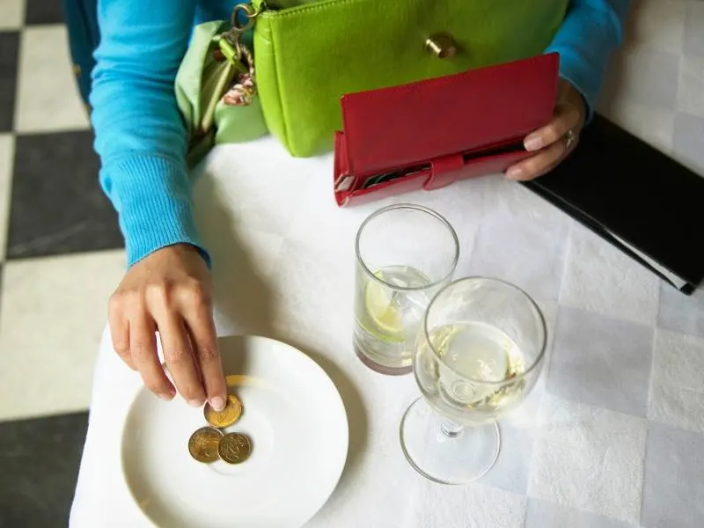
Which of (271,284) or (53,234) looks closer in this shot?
(271,284)

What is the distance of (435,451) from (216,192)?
32 cm

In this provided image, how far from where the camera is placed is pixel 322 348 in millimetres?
573

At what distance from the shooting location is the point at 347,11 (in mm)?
574

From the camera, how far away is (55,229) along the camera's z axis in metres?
1.38

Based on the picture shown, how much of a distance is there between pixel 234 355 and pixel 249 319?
0.14ft

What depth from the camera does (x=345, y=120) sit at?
0.55 metres

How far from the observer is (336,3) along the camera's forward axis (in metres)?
0.57

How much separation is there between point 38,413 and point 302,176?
0.79m

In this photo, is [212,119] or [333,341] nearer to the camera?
[333,341]

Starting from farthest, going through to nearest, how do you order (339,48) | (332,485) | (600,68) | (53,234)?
(53,234) → (600,68) → (339,48) → (332,485)

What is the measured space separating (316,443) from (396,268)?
160 mm

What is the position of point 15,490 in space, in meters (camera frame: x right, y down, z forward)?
(-0.55, 0.37, 1.12)

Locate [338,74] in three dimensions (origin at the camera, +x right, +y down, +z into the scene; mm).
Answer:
(-12, -171, 621)

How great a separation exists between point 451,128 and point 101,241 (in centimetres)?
97

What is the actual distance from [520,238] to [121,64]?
0.43m

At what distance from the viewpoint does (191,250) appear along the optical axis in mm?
592

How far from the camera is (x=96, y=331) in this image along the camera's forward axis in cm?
127

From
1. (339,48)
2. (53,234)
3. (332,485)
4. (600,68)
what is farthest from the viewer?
(53,234)

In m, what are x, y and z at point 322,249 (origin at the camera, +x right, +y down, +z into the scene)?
(-0.03, -0.01, 0.63)

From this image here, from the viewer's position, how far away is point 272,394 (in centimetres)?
55

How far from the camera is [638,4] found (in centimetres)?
85

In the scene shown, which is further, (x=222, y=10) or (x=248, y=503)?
(x=222, y=10)
